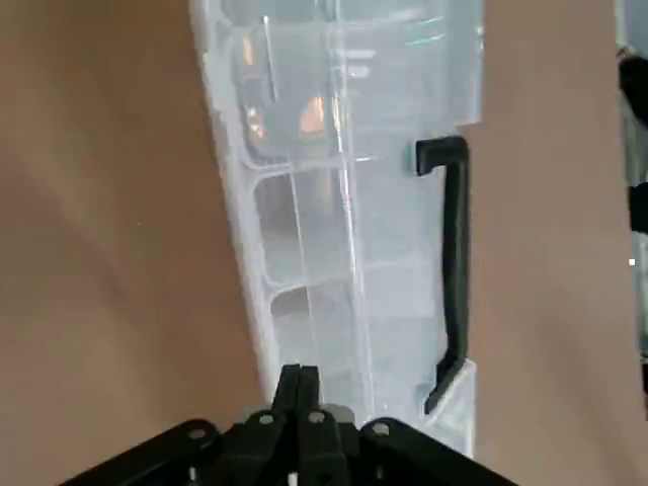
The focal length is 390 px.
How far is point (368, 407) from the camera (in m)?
0.316
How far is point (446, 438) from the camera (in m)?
0.321
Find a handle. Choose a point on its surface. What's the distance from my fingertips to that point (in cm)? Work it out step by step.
Where the fingertips would meet: pixel (303, 382), depth ≈ 15.6 cm
Handle: pixel (458, 254), depth ≈ 24.7 cm
Ahead = object depth - fingertip depth = 24.7 - 15.6 = 9.1 cm
Right of the fingertips ≈ 9.2 cm
Down from the fingertips ≈ -4.8 cm
Straight-line distance = √(ahead² + right² + down²) = √(9.1² + 9.2² + (-4.8)²) = 13.8 cm
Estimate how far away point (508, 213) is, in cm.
35.6
